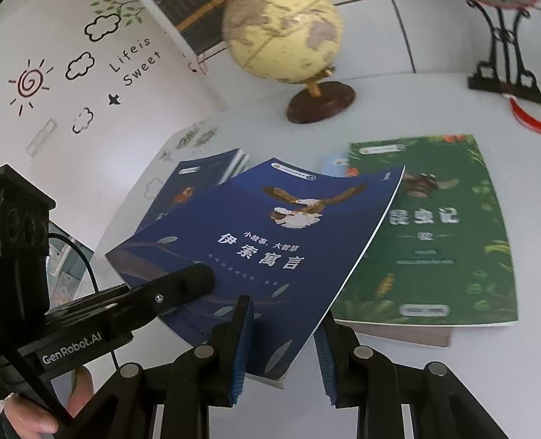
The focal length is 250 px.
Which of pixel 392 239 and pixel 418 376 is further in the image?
pixel 392 239

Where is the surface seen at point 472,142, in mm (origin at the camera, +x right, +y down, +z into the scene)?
(232, -96, 208)

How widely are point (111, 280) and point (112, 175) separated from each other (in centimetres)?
120.6

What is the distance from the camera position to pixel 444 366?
0.057 m

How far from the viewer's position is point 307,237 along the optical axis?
17.2 centimetres

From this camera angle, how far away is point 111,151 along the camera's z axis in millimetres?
1329

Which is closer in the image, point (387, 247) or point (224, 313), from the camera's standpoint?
point (224, 313)

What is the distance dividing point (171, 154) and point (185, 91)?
4.614 feet

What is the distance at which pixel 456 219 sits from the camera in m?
0.178

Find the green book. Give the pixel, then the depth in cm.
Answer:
(438, 232), 18.2 cm

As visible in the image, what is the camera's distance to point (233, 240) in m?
0.181

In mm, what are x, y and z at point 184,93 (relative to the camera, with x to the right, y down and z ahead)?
(-688, -1020, 1739)

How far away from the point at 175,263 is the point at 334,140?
284mm

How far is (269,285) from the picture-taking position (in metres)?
0.143

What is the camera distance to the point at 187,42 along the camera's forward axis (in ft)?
1.639

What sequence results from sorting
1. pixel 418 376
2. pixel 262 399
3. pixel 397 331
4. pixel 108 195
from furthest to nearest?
pixel 108 195, pixel 262 399, pixel 397 331, pixel 418 376

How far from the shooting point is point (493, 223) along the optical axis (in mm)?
155

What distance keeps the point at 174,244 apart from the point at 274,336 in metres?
0.105
